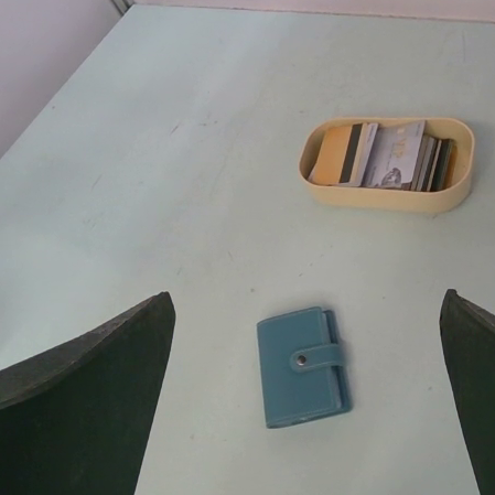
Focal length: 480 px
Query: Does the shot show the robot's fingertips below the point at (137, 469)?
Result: No.
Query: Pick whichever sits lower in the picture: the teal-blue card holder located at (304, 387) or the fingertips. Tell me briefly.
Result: The teal-blue card holder located at (304, 387) is lower in the picture.
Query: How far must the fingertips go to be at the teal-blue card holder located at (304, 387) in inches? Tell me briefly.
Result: My estimate: 12.0 inches.
